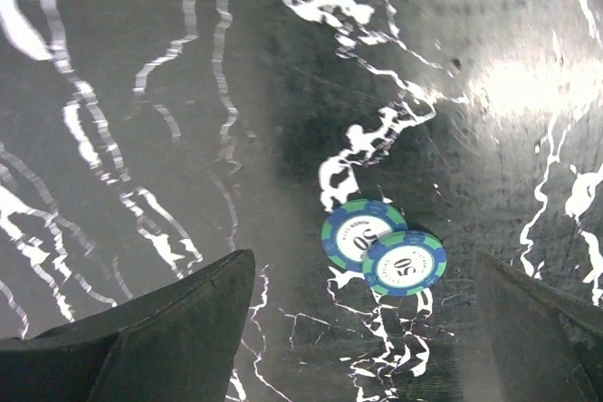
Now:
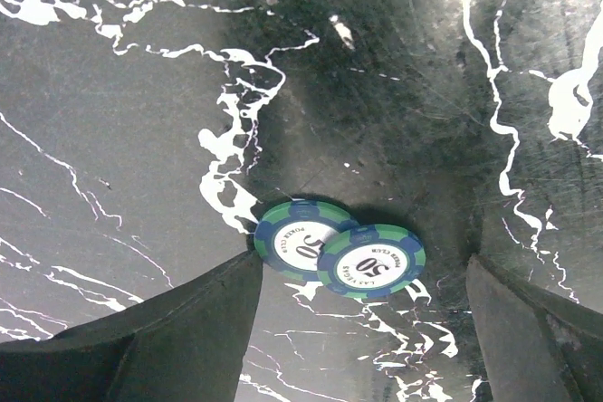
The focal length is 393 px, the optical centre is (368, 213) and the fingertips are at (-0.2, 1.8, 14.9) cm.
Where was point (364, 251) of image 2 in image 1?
[407, 251]
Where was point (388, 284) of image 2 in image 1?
[408, 286]
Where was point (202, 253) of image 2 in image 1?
[281, 219]
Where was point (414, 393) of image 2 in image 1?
out of view
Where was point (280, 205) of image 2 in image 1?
[360, 199]
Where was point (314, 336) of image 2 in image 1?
[318, 325]
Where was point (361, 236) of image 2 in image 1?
[412, 237]
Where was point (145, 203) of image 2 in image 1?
[269, 161]
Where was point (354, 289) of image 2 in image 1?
[382, 283]
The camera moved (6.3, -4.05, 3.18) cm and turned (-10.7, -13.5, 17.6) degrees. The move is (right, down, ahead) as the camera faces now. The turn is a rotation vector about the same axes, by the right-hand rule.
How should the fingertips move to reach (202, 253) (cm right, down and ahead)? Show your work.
Same point in image 1: (281, 219)
Lens distortion: small
Corrected for the turn = (281, 219) rotated by (10.7, 13.5, -17.6) degrees = (368, 158)
Shift in x = 368 - 202 = 166 px
Pixels from centre = 368 - 368 = 0 px
Depth = (focal length · move right - pixels from centre · move ahead) / shift = (393 · 6.3 - 0 · 3.18) / 166 = (2475.9 - 0) / 166 = 2475.9 / 166 = 14.9 cm
Right of the camera = (x - centre x) · depth / focal length = (202 - 368) · 14.9 / 393 = -6.3 cm
Down from the camera = (y - centre y) · depth / focal length = (253 - 213) · 14.9 / 393 = 1.5 cm
Offset = (right, down, depth) - fingertips = (-6.3, 1.5, 14.9) - (-0.2, 1.8, 14.9) = (-6.1, -0.3, 0.0) cm
Would closing now pinch that exact spot? no
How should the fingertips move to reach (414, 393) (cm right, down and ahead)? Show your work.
Same point in image 1: out of view, so can't triangulate
Depth ≈ 23.1 cm
Right of the camera = (x - centre x) · depth / focal length = (414 - 368) · 23.1 / 393 = 2.7 cm
Down from the camera = (y - centre y) · depth / focal length = (393 - 213) · 23.1 / 393 = 10.6 cm
Offset = (right, down, depth) - fingertips = (2.7, 10.6, 23.1) - (-0.2, 1.8, 14.9) = (2.9, 8.8, 8.2) cm
Would closing now pinch that exact spot? no
